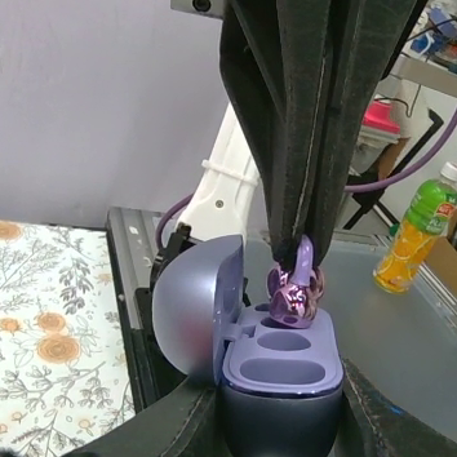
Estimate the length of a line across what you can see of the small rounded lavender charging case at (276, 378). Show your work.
Actual size ≈ 5.5 cm
Edge pixels: (189, 250), (327, 453)
Size in pixels = √((327 − 189)² + (453 − 250)²) = 245 px
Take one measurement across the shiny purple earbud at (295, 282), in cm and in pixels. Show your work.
Actual size ≈ 1.6 cm
Edge pixels: (267, 282), (323, 282)
Size in pixels = 323 − 267 = 56 px
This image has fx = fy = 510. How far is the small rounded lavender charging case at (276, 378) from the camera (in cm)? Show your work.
Distance = focal length × actual size ÷ size in pixels = 510 × 5.5 ÷ 245 = 11.4 cm
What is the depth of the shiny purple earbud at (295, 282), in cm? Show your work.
Distance = focal length × actual size ÷ size in pixels = 510 × 1.6 ÷ 56 = 14.6 cm
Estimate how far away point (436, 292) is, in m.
0.91
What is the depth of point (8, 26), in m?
0.55
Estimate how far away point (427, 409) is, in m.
0.63
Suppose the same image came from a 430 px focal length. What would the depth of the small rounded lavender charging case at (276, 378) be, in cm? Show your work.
Distance = focal length × actual size ÷ size in pixels = 430 × 5.5 ÷ 245 = 9.7 cm
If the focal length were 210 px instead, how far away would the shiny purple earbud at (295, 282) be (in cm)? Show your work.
Distance = focal length × actual size ÷ size in pixels = 210 × 1.6 ÷ 56 = 6.0 cm
